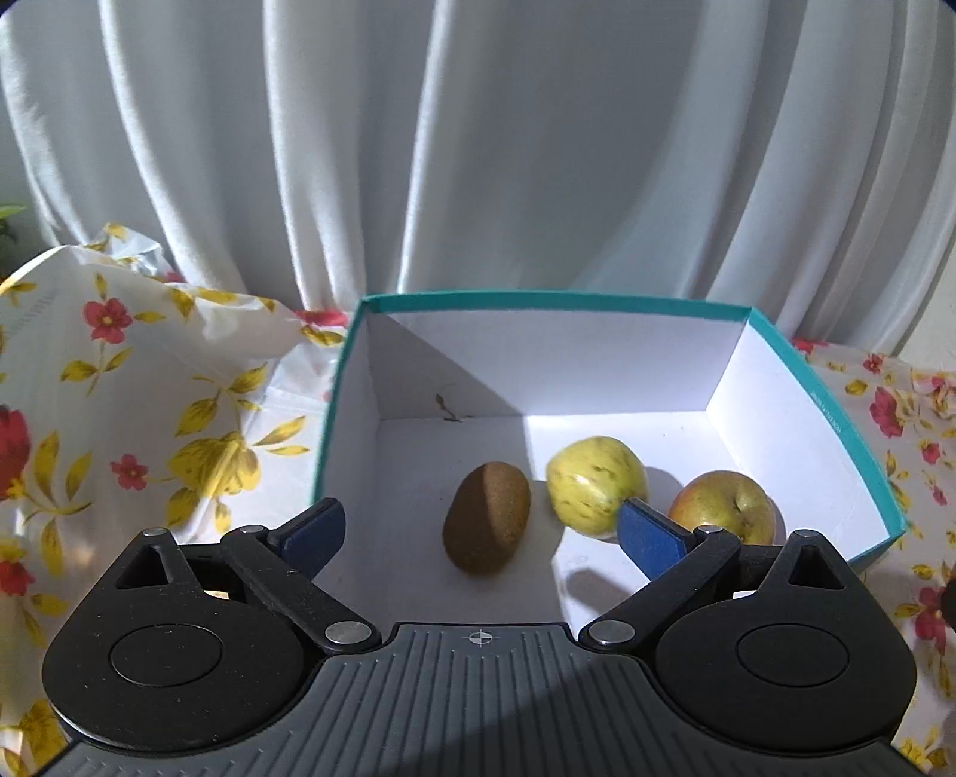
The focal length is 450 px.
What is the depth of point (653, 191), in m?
0.38
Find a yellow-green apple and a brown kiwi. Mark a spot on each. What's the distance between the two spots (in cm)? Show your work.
Yellow-green apple: pixel (595, 485), depth ≈ 23.7 cm
Brown kiwi: pixel (487, 519), depth ≈ 23.5 cm
Offset across the image ≈ 6.2 cm
Depth offset = 23.7 - 23.5 = 0.2 cm
Distance = √(offset across the image² + depth offset²) = √(6.2² + 0.2²) = 6.2 cm
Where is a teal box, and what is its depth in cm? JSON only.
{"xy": [837, 413], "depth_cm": 20.8}
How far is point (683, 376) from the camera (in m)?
0.33
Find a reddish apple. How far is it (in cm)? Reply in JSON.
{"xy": [720, 505], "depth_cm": 21.8}
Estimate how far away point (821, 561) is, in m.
0.07
